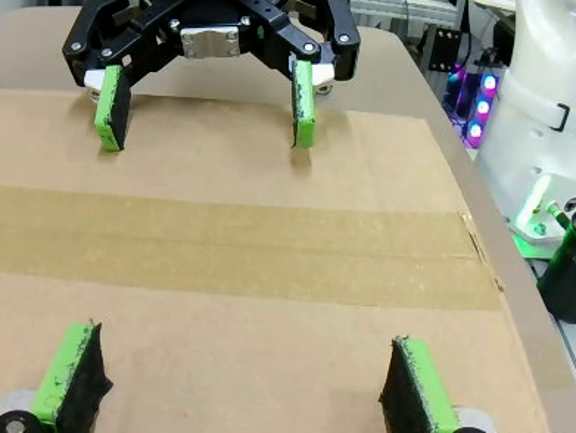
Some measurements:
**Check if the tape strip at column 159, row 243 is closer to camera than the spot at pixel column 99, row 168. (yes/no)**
yes

